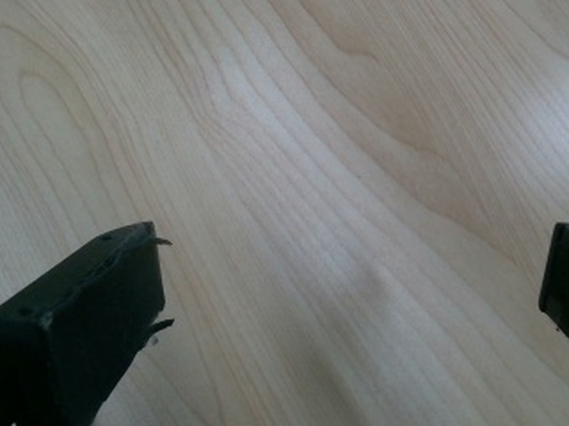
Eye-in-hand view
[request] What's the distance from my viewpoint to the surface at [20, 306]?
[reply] Seen from the camera, the surface at [20, 306] lies at a depth of 6.1cm.
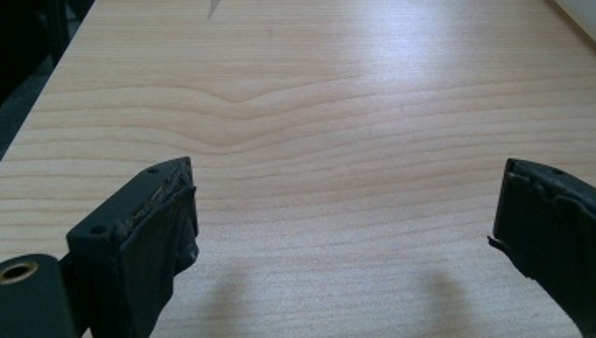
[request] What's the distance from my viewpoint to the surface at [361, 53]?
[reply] Seen from the camera, the surface at [361, 53] lies at a depth of 18.2cm.
